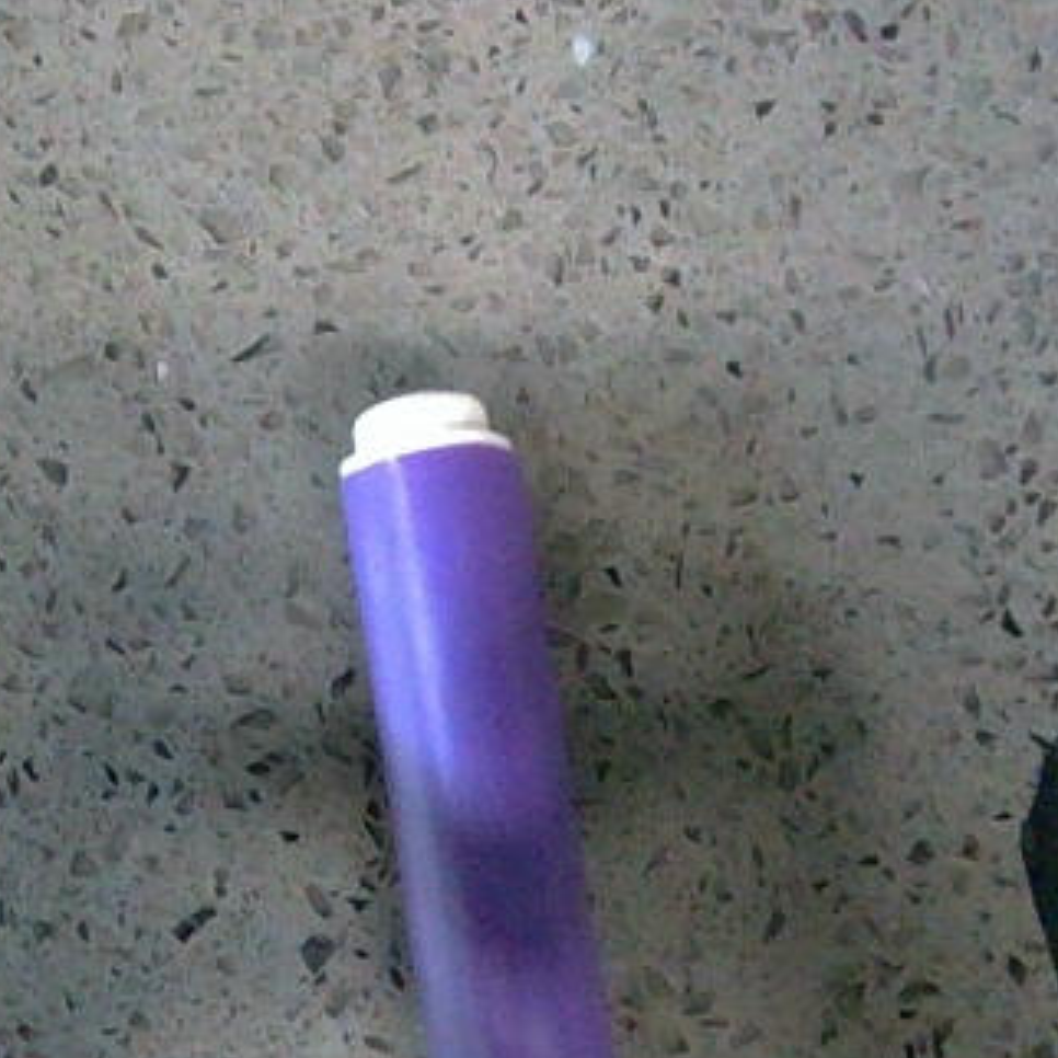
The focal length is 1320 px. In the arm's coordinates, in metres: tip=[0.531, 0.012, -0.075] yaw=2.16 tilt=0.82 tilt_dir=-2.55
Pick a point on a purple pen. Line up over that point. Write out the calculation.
Purple pen: pixel (435, 501)
Where the gripper would land: (481, 793)
Offset right in the image ≈ -0.004 m
Offset up in the image ≈ 0.023 m
Image right, in the arm's axes = (cos(yaw), sin(yaw)) = (cos(2.16), sin(2.16)) = (-0.556, 0.831)
Image up, in the arm's axes = (-sin(yaw), cos(yaw)) = (-0.831, -0.556)
Move = offset right * image right + offset up * image up = -0.004 * (-0.556, 0.831) + 0.023 * (-0.831, -0.556) = (-0.017, -0.016) m
Target = tip + move = (0.531, 0.012) + (-0.017, -0.016) = (0.514, -0.004) m
Length of the move = sqrt((-0.017)^2 + (-0.016)^2) = 0.023 m
Lined up before moving (within 0.02 m)? 0.023 >= 0.02, so no
